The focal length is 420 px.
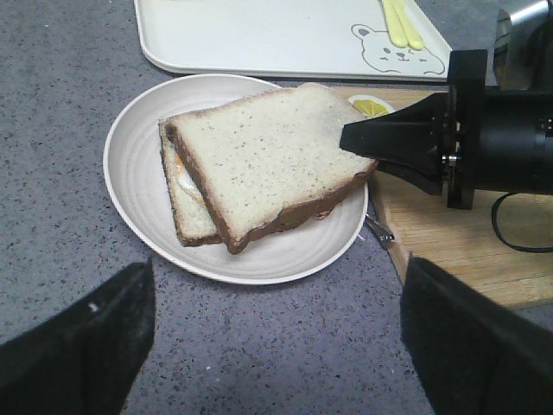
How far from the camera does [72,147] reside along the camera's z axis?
1.045 feet

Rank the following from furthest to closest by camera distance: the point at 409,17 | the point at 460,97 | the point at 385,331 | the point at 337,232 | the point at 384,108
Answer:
the point at 409,17 > the point at 384,108 > the point at 337,232 > the point at 385,331 > the point at 460,97

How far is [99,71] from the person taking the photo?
0.37 meters

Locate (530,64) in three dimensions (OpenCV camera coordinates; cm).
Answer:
(16.6, -8.1, 28.0)

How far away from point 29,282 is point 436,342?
24.3cm

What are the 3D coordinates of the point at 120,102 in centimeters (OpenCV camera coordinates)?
(-13.2, -7.2, 35.9)

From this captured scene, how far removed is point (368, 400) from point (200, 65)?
308 millimetres

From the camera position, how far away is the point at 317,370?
266 mm

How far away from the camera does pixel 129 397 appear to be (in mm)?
231

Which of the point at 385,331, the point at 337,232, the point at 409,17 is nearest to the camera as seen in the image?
the point at 385,331

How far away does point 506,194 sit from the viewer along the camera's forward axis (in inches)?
14.50

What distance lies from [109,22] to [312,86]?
8.75 inches

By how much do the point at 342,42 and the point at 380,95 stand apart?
105 millimetres

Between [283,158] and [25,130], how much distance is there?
7.60 inches

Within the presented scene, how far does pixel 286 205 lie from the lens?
28.1cm

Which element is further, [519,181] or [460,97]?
[519,181]

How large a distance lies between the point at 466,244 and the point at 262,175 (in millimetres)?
183

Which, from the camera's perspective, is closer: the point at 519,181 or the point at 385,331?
the point at 519,181

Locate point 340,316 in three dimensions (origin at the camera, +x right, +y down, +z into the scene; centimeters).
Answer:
(4.3, 8.8, 29.2)

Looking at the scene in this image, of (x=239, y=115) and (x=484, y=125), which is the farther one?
(x=239, y=115)

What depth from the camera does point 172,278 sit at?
0.908 feet

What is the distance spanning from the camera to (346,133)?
31.2 centimetres

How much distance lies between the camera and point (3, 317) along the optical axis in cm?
23.8
